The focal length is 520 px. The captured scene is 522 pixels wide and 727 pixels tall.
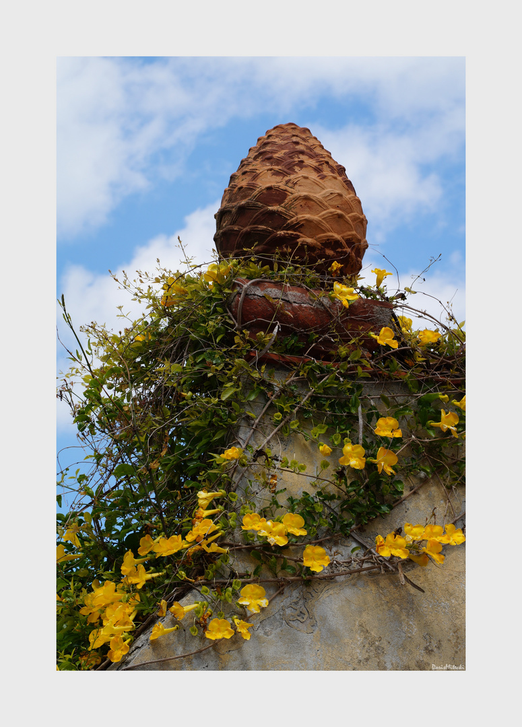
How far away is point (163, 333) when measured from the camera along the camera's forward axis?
96.9 inches

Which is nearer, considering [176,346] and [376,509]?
[376,509]

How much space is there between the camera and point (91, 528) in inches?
88.0

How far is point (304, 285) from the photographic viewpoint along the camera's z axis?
222 cm

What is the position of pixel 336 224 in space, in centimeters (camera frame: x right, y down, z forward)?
(37, -69, 258)

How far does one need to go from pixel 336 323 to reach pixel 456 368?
0.58 metres

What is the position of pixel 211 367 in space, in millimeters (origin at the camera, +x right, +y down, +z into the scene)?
(-198, 15, 2068)

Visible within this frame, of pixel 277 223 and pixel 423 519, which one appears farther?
pixel 277 223

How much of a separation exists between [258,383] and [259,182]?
114cm

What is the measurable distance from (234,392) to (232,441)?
21cm

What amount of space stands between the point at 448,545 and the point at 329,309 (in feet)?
3.41

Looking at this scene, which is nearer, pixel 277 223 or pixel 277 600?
pixel 277 600

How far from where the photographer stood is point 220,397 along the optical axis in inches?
82.8

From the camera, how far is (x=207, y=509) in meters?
1.96

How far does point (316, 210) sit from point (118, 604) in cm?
192

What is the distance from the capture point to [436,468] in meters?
2.11

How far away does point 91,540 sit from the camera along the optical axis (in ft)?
7.54

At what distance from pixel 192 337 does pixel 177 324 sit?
0.14 m

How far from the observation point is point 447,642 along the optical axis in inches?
73.8

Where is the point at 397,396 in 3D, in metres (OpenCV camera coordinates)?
(0.57, 0.14, 2.18)

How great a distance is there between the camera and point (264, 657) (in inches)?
69.3
